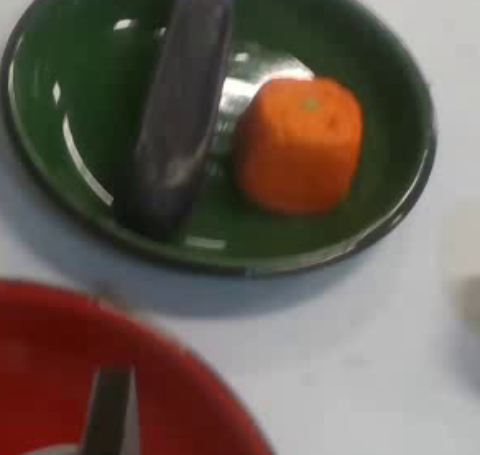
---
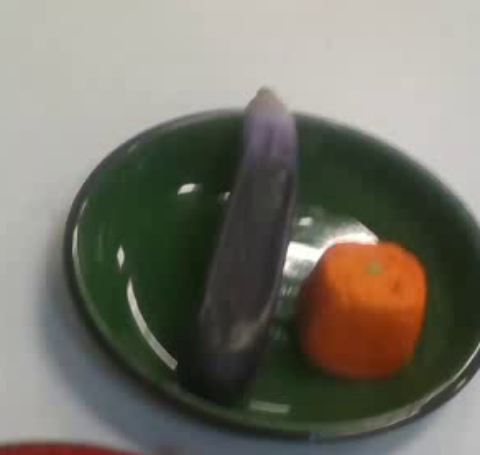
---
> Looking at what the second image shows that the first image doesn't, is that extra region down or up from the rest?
up
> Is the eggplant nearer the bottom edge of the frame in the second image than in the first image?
yes
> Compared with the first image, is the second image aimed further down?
no
